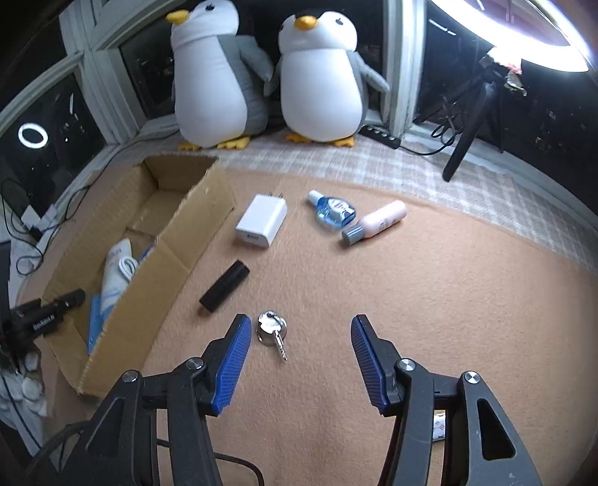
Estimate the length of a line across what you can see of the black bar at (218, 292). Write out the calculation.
Actual size ≈ 5.2 cm
Edges: (204, 308), (245, 264)
Size in the image = √((245 - 204)² + (308 - 264)²) = 60 px
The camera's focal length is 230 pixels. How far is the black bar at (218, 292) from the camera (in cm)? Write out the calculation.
Distance = focal length · actual size / size in the image = 230 · 5.2 / 60 = 19.9 cm
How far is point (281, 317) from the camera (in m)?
0.183
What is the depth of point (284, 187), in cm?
26.6
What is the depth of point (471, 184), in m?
0.255
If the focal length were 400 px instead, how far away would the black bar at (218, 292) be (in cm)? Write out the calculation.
Distance = focal length · actual size / size in the image = 400 · 5.2 / 60 = 34.7 cm
